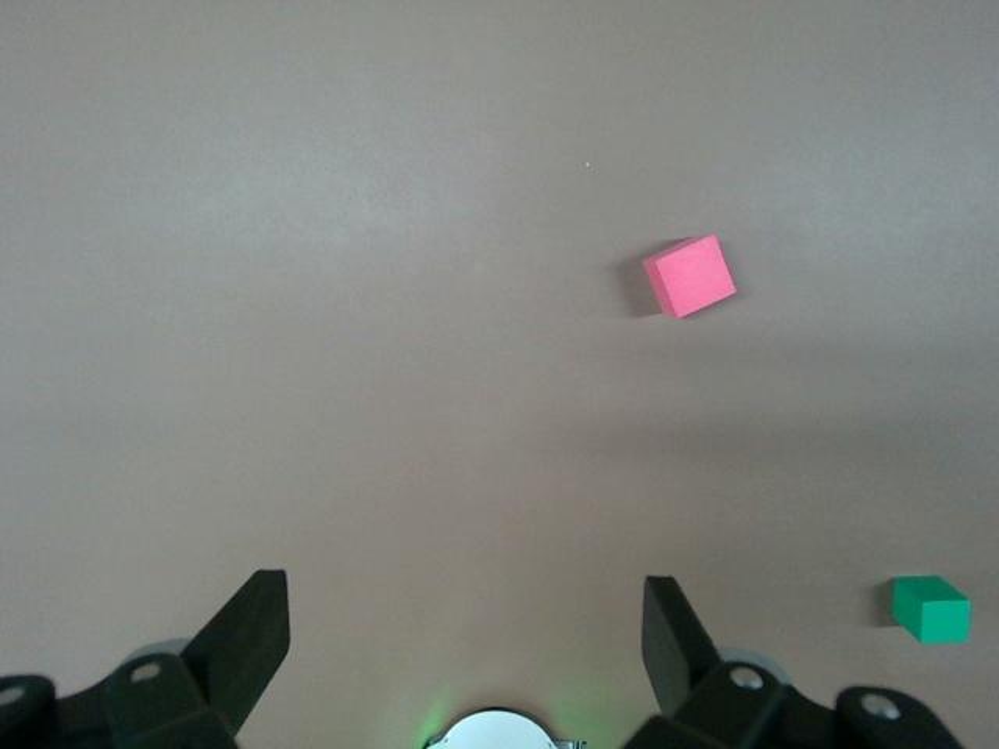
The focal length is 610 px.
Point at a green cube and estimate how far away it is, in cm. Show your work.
Location: (932, 606)
Endpoints: (931, 576), (931, 642)
Size in pixels = 642 - 576 = 66 px
Real size ≈ 6.9 cm
Distance from the camera = focal length * real size / size in pixels = 610 * 6.9 / 66 = 63.8 cm
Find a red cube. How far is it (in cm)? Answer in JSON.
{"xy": [690, 276], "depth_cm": 56.3}
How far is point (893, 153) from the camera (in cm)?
59.1
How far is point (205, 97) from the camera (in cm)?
59.7
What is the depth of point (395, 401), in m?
0.654
